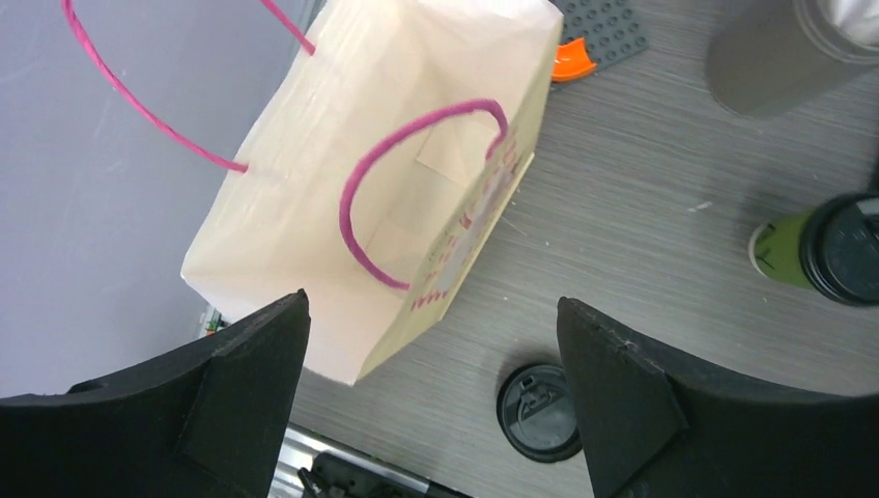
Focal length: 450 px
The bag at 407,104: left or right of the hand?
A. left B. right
A.
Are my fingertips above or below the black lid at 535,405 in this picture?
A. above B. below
A.
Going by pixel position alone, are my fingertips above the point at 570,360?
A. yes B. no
A.
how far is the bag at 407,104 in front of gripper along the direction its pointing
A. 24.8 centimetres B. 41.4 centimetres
A.
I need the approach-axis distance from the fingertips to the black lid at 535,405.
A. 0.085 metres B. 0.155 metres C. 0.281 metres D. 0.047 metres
A.
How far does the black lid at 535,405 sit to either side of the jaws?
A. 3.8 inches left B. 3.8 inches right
B.
